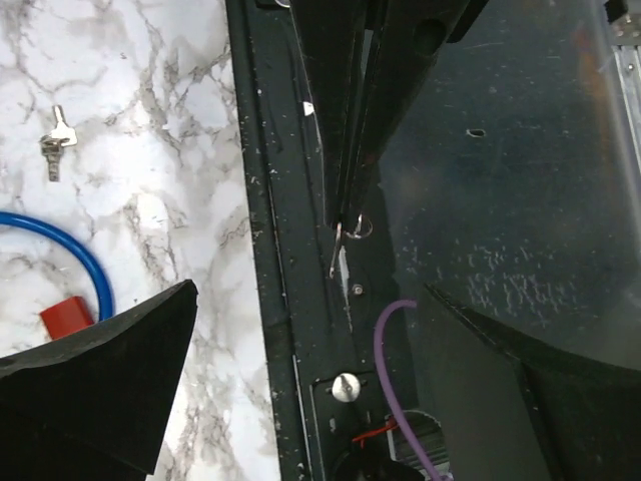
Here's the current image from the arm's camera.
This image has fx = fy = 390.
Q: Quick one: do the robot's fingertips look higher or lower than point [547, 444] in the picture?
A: higher
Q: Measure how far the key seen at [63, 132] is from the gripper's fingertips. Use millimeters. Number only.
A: 351
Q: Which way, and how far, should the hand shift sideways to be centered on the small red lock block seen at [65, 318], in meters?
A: left: 0.217
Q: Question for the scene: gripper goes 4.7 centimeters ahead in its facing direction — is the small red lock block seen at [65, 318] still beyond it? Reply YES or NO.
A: YES
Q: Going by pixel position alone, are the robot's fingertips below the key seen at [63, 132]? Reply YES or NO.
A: YES
